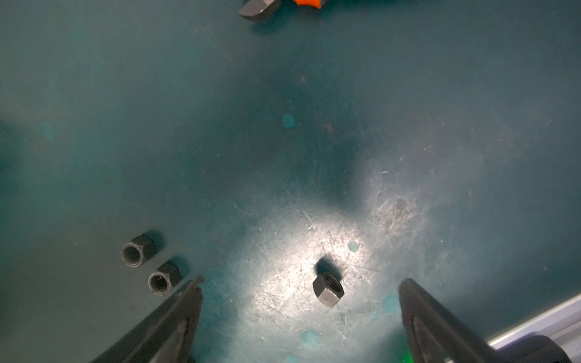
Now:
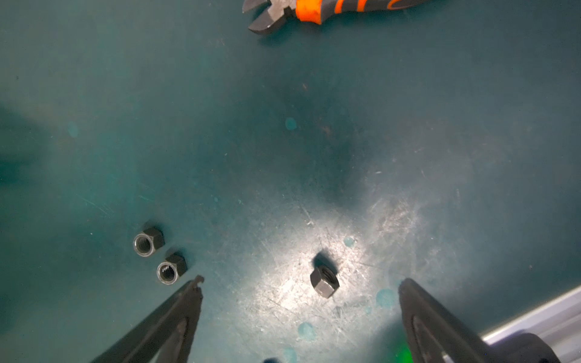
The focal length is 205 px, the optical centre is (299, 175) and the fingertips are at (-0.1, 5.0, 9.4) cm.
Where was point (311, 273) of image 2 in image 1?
[313, 279]
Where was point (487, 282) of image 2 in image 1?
[499, 285]
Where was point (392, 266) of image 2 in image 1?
[399, 270]
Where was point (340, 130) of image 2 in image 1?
[342, 127]
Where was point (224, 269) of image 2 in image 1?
[220, 277]
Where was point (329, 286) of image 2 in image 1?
[333, 295]
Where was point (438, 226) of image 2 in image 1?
[448, 228]
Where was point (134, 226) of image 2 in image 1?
[121, 235]
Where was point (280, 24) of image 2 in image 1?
[274, 9]
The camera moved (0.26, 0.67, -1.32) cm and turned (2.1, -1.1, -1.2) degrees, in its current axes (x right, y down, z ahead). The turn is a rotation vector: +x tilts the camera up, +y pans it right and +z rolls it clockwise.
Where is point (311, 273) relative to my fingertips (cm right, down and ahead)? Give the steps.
Same point in image 1: (313, 279)
Lens distortion: small
Corrected for the turn = (313, 279) rotated by (-2.1, 1.1, 1.2) degrees = (315, 289)
Disparity in y = 289 - 273 = 16 px
Pixels from centre = 289 - 175 = 114 px
Depth = (focal length × move down - pixels from centre × move ahead) / disparity = (205 × 0.67 - 114 × (-1.32)) / 16 = (137.35 - (-150.48)) / 16 = 287.83 / 16 = 18.0 cm
Right of the camera ≈ 1.0 cm
Down from the camera ≈ 8.0 cm
From the fingertips = (right, down, depth) - fingertips = (1.0, 8.0, 18.0) - (-0.1, 5.0, 9.4) = (1.1, 3.0, 8.6) cm
Would the fingertips close on that exact spot? no
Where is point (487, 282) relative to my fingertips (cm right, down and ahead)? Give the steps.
Same point in image 1: (499, 285)
Lens distortion: small
Corrected for the turn = (499, 285) rotated by (-2.1, 1.1, 1.2) degrees = (509, 302)
Disparity in x = 509 - 487 = 22 px
Pixels from centre = 509 - 299 = 210 px
Depth = (focal length × move right - pixels from centre × move ahead) / disparity = (205 × 0.26 - 210 × (-1.32)) / 22 = (53.3 - (-277.2)) / 22 = 330.5 / 22 = 15.0 cm
Right of the camera ≈ 13.8 cm
Down from the camera ≈ 7.4 cm
From the fingertips = (right, down, depth) - fingertips = (13.8, 7.4, 15.0) - (-0.1, 5.0, 9.4) = (13.9, 2.4, 5.6) cm
Would the fingertips close on that exact spot? no
